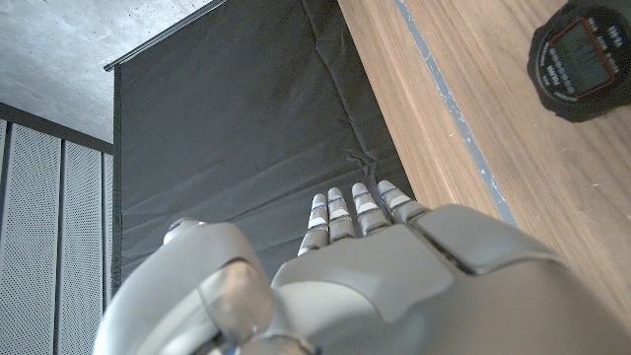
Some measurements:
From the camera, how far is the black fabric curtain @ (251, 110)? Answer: 67.0 cm
